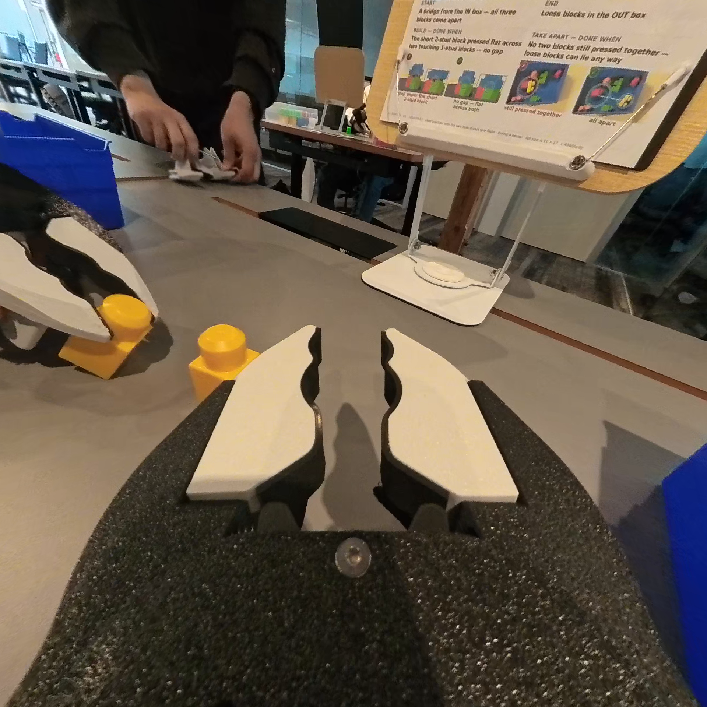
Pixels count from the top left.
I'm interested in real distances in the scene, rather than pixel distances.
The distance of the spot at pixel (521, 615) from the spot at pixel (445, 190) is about 4101 millimeters.
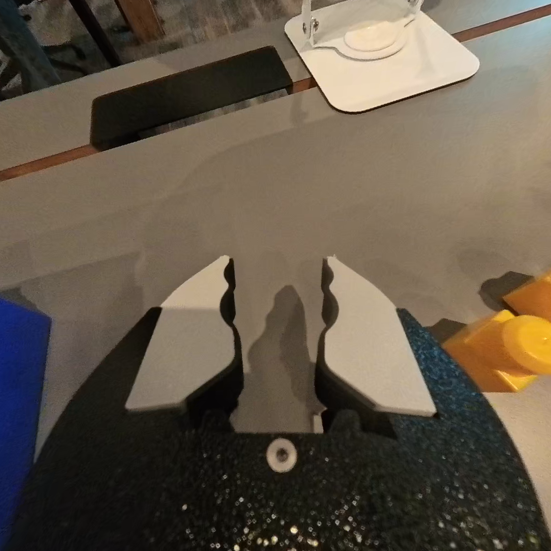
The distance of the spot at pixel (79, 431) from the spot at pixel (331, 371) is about 61 millimeters.
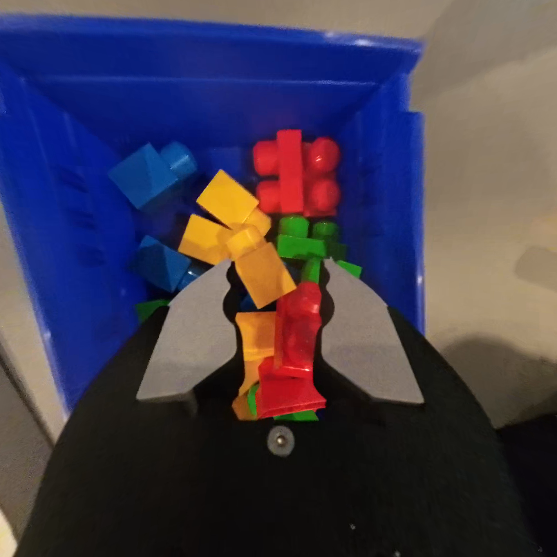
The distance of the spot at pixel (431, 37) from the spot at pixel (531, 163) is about 185 millimeters.
